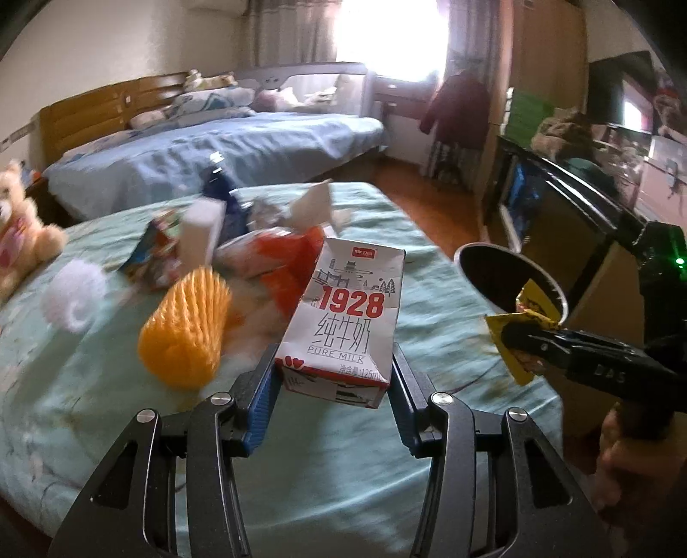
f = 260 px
Operator: Is the spot at pixel column 129, row 267 or is the spot at pixel column 417, row 150 the farther one from the camera?
Robot: the spot at pixel column 417, row 150
Operator: Is the spot at pixel column 180, row 149 or is the spot at pixel column 457, row 112 the farther one from the camera?
Robot: the spot at pixel column 457, row 112
Operator: Is the spot at pixel column 192, row 414 or is the spot at pixel column 357, row 158 the farther one from the camera?
Robot: the spot at pixel column 357, row 158
Operator: Depth to the spot at pixel column 469, row 138, please.
Robot: 1.75 meters
